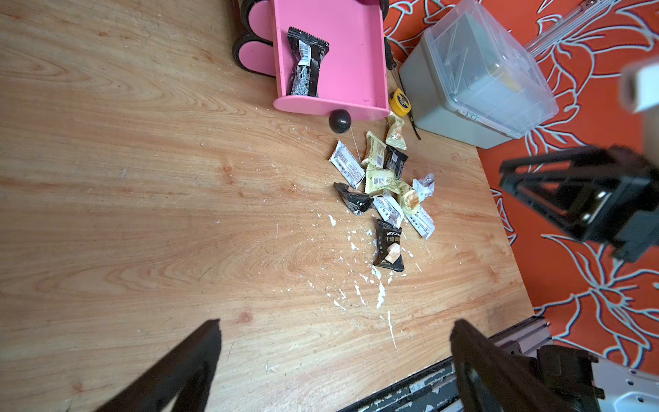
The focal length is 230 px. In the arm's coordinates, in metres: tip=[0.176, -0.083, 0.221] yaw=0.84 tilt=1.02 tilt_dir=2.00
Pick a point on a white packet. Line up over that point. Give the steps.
White packet: pixel (342, 158)
Going straight down, the gripper lands at: (232, 318)
Gap right in the picture ≈ 0.138 m
Gap up in the picture ≈ 0.236 m
Picture right, in the arm's axes = (cos(yaw), sin(yaw)) = (cos(0.84), sin(0.84)) = (0.667, 0.745)
Picture up, in the arm's axes = (-sin(yaw), cos(yaw)) = (-0.745, 0.667)
Move = gap right × picture right + gap up × picture up = 0.138 × (0.667, 0.745) + 0.236 × (-0.745, 0.667) = (-0.084, 0.260) m
Target = tip + move = (0.176, -0.083) + (-0.084, 0.260) = (0.092, 0.177) m
Distance to move = √((-0.084)² + 0.260²) = 0.273 m
Lined up before moving (within 0.02 m)? 0.273 ≥ 0.02, so no
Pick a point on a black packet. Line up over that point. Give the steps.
Black packet: pixel (310, 47)
Going straight down, the gripper lands at: (232, 318)
Gap right in the picture ≈ 0.025 m
Gap up in the picture ≈ 0.308 m
Picture right, in the arm's axes = (cos(yaw), sin(yaw)) = (cos(0.84), sin(0.84)) = (0.667, 0.745)
Picture up, in the arm's axes = (-sin(yaw), cos(yaw)) = (-0.745, 0.667)
Move = gap right × picture right + gap up × picture up = 0.025 × (0.667, 0.745) + 0.308 × (-0.745, 0.667) = (-0.213, 0.224) m
Target = tip + move = (0.176, -0.083) + (-0.213, 0.224) = (-0.037, 0.141) m
Distance to move = √((-0.213)² + 0.224²) = 0.309 m
Lined up before moving (within 0.02 m)? 0.309 ≥ 0.02, so no
